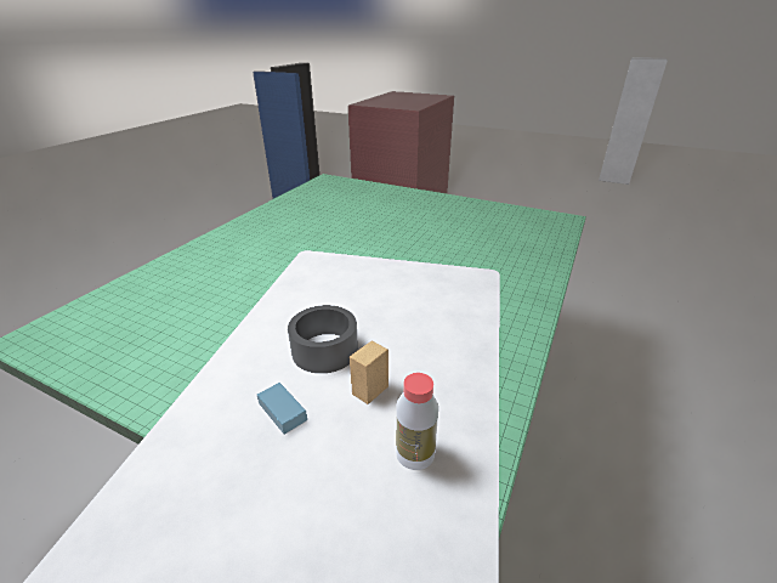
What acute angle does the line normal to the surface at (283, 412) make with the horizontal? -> 89 deg
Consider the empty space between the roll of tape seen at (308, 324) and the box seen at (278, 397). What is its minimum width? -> 2 inches
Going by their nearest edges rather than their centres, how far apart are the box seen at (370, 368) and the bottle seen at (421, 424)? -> 3 inches
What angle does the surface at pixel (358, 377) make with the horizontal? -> 90 deg
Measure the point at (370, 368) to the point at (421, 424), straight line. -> 4 inches
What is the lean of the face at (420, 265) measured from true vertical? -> 90 deg
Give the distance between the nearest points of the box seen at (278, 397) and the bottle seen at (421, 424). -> 5 inches
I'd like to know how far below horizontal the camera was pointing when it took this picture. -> 33 deg
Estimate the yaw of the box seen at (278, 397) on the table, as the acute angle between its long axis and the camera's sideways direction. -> 49 deg
